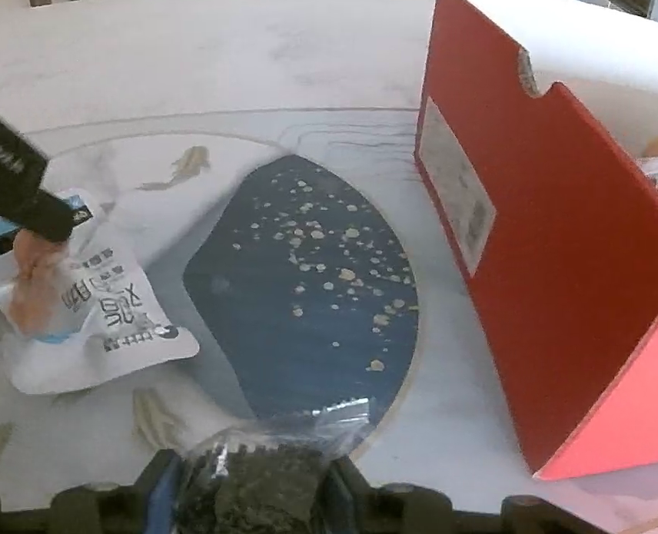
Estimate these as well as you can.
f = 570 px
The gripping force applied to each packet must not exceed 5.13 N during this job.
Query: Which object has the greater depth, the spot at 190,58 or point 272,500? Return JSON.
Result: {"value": "spot at 190,58"}
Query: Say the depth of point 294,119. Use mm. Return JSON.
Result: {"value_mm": 353}
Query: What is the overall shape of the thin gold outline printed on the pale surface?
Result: Round, like a circle
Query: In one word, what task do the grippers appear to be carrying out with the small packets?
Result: Packing
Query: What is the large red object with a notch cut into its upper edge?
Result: It is an open box.
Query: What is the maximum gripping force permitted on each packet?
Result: The maximum permitted gripping force is 5.13 N.
